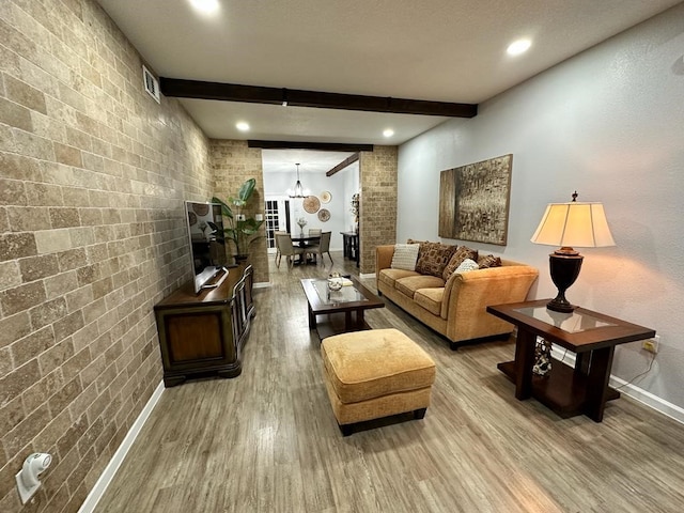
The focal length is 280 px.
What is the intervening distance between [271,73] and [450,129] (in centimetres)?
261

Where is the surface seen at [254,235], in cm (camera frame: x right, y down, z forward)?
(-159, -38, 507)

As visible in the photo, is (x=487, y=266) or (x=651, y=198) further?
(x=487, y=266)

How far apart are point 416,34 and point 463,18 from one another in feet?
1.04

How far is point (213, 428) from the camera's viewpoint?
5.99 ft

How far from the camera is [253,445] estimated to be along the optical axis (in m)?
1.68

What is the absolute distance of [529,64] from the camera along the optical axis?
2.47 m

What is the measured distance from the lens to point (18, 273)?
3.43 feet

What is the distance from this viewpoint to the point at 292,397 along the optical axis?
2.12 m

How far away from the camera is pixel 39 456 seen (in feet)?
3.44

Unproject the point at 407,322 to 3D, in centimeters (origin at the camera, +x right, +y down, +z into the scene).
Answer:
(82, 82, 346)

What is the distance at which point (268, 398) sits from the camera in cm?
212

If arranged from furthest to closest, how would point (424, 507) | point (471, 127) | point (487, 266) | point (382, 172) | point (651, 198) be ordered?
point (382, 172), point (471, 127), point (487, 266), point (651, 198), point (424, 507)

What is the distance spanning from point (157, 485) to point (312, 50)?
3.01 m

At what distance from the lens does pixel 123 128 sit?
188 centimetres

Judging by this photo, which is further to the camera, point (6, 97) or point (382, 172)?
point (382, 172)

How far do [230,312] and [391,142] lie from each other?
439cm

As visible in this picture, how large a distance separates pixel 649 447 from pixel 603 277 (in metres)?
1.15

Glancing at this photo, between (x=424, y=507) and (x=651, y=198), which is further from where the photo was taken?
(x=651, y=198)

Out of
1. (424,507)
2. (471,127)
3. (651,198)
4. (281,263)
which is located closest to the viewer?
(424,507)

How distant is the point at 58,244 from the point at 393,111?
3233 millimetres

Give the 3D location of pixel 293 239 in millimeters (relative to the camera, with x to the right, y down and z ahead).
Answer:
(-1201, -409, 6859)

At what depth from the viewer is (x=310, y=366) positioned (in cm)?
255
